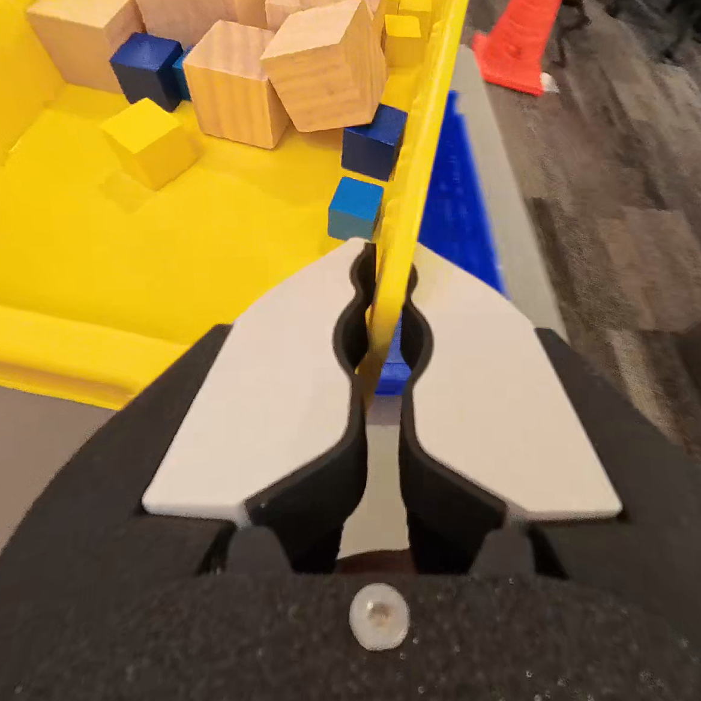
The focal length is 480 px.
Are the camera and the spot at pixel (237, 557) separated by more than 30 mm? yes
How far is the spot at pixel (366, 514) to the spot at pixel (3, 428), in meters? around 0.257 m
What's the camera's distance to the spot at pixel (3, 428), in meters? around 0.360 m
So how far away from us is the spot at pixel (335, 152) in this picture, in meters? around 0.237 m
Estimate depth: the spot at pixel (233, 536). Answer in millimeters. around 66 mm
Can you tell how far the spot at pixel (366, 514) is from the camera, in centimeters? around 37.4 cm
